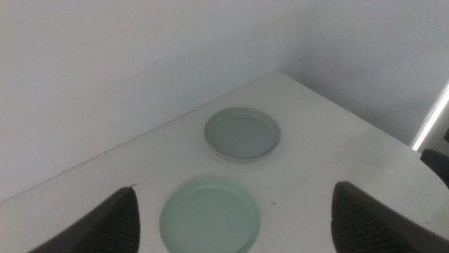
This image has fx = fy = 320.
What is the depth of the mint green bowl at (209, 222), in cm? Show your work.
Real size ≈ 18.6 cm
Edge pixels: (161, 215), (259, 215)
Size in the image = 259 - 161 = 98 px
Distance from the camera = focal length · real size / size in the image = 320 · 18.6 / 98 = 60.7 cm
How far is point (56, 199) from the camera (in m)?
0.642
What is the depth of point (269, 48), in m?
0.915
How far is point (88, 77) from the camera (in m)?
0.604
